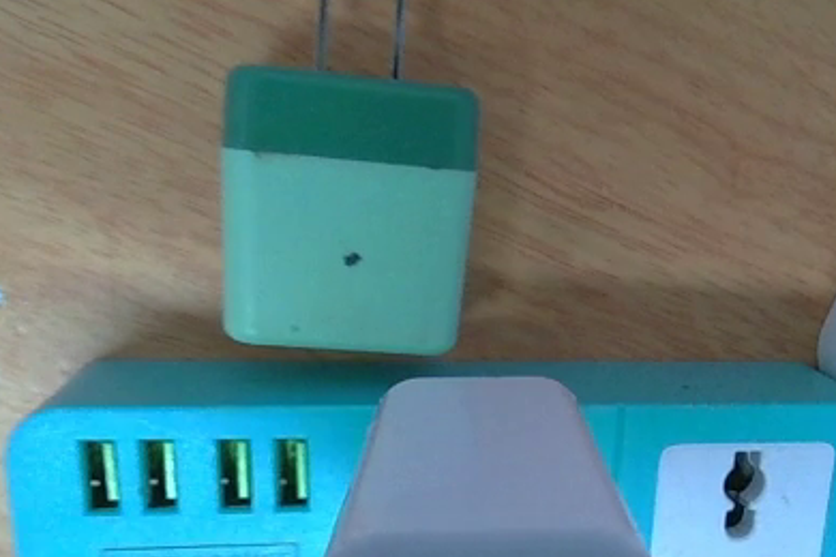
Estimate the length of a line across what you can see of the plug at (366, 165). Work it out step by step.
Physical size ≈ 4.0 cm
Opposite edges: (221, 157), (473, 171)
Size in pixels = √((473 − 221)² + (171 − 157)²) = 252 px
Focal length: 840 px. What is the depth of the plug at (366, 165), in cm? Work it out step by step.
Distance = focal length × physical size / size in pixels = 840 × 4.0 / 252 = 13.3 cm
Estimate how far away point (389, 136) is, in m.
0.133
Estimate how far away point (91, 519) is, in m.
0.139
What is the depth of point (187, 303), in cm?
16.1
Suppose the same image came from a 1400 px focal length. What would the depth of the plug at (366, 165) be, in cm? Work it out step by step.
Distance = focal length × physical size / size in pixels = 1400 × 4.0 / 252 = 22.2 cm
